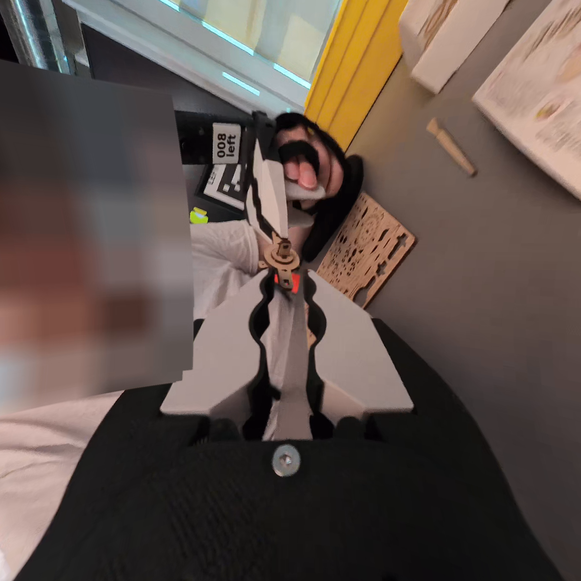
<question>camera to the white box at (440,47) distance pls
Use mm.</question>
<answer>204 mm.</answer>
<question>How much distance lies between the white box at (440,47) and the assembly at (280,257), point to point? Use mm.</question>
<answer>230 mm.</answer>
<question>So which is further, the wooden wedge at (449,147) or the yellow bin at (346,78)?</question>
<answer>The yellow bin.</answer>
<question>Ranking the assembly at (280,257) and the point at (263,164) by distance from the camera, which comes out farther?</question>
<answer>The point at (263,164).</answer>
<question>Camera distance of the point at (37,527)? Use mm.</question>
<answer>223 mm.</answer>
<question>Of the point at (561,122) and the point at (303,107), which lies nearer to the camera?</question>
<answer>The point at (561,122).</answer>
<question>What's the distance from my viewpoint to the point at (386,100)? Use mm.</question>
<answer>361 mm.</answer>
